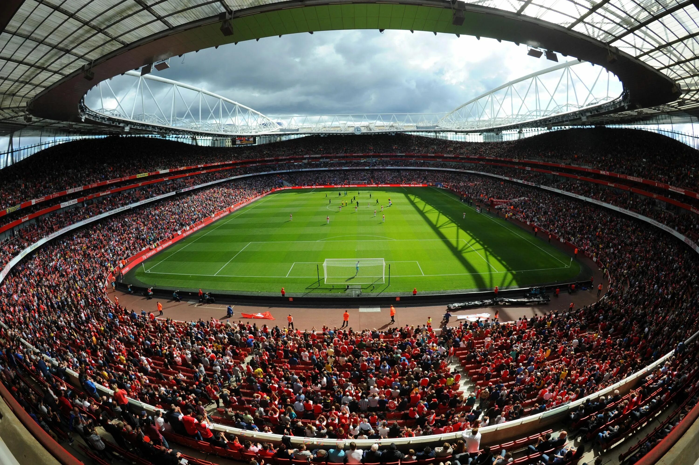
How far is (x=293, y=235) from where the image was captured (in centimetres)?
4244

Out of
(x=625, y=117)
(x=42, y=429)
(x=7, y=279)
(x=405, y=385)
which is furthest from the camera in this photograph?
(x=625, y=117)

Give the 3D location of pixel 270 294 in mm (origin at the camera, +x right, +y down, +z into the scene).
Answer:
(-5961, 4648, 27531)

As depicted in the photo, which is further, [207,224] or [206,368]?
[207,224]

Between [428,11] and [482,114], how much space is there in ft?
212

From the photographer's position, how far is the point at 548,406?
1125cm

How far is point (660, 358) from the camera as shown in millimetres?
12781

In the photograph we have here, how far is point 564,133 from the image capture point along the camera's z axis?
199 feet

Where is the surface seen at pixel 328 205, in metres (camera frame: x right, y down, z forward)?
(-3.37, -4.22, 57.91)

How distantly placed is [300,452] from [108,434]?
521 centimetres

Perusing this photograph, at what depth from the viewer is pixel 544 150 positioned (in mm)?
58969

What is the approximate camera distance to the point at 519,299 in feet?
83.9

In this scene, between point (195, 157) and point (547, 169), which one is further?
point (195, 157)

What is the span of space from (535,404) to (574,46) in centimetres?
1564

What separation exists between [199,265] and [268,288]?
9.51 metres

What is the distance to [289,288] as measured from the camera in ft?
93.7

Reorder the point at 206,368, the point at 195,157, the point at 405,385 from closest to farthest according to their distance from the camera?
the point at 405,385
the point at 206,368
the point at 195,157

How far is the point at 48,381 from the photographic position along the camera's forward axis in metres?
11.2

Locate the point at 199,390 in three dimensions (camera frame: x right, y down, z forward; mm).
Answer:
(-5172, 5437, 12602)

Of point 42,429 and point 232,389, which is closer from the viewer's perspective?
point 42,429

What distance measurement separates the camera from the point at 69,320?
64.4 feet

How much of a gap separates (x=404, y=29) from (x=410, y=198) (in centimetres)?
4700

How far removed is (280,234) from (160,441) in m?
34.1
